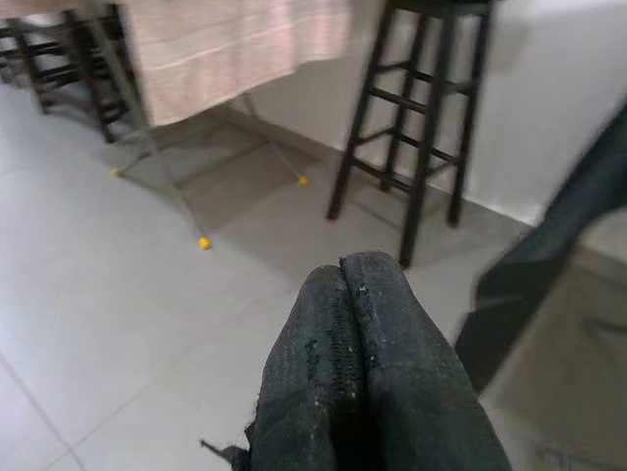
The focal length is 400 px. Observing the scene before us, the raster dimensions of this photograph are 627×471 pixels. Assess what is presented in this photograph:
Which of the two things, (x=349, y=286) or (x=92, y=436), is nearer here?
(x=349, y=286)

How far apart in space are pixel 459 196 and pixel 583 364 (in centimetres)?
48.1

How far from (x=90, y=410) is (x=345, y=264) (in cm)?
87.1

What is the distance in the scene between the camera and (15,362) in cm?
83.7

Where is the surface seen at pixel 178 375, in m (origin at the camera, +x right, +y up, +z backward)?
(-0.274, -0.286, -0.821)

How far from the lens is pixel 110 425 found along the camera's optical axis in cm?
75.1

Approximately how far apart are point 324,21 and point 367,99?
0.189 meters

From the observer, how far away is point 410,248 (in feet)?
3.198

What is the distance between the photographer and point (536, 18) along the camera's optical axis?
0.856m

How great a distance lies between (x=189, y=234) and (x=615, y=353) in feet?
3.489

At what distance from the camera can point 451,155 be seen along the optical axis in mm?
1126

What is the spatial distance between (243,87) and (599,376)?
0.923m

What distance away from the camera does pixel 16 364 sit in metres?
0.834

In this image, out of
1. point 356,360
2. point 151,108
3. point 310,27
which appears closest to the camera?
point 356,360

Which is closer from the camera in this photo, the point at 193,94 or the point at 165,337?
the point at 193,94

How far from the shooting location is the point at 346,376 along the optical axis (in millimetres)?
60

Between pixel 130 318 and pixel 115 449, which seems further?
pixel 130 318

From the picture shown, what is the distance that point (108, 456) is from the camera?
0.711 meters

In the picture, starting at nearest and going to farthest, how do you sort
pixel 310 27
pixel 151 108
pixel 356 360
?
1. pixel 356 360
2. pixel 151 108
3. pixel 310 27

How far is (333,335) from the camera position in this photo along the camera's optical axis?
2.54 inches

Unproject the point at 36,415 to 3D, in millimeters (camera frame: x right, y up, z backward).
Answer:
(-523, -340, -763)

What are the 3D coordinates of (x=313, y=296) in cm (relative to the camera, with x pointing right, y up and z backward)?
(0.0, -1.1, -7.3)

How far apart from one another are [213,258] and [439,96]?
0.672 metres
